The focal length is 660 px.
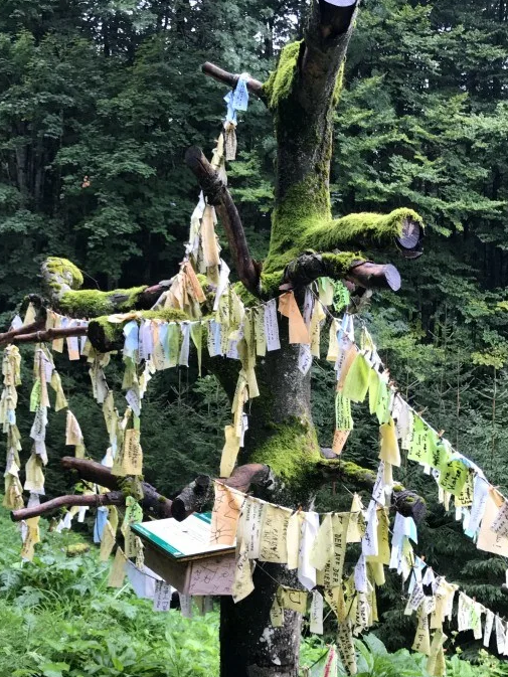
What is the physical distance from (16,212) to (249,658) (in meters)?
10.3

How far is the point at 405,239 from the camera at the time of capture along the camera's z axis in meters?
1.94

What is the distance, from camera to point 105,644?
10.7ft

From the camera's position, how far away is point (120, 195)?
11.1m

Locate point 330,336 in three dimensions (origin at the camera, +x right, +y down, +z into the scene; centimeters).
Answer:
(28, -1, 238)

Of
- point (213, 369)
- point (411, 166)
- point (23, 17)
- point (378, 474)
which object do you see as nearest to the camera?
point (378, 474)

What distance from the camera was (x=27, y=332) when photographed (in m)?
2.86

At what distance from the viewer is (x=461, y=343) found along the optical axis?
10.3 metres

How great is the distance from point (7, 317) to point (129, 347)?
910cm

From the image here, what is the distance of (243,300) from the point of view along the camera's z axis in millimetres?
2759

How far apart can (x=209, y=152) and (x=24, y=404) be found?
598 centimetres

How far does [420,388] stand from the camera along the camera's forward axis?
26.9 ft

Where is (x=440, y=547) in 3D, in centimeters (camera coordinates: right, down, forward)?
(196, 220, 677)

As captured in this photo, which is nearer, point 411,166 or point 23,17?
point 411,166

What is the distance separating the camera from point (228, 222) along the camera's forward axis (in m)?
2.25

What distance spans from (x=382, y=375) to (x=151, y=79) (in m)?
10.6

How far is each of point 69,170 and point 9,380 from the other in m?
10.1

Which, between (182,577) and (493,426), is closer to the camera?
(182,577)

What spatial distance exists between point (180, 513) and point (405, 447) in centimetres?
78

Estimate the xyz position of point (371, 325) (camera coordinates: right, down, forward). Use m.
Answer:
(1.62, -0.17, 9.07)

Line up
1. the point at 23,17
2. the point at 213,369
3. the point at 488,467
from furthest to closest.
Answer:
the point at 23,17, the point at 488,467, the point at 213,369

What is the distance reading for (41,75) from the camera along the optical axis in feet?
37.8

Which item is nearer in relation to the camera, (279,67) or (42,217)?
(279,67)
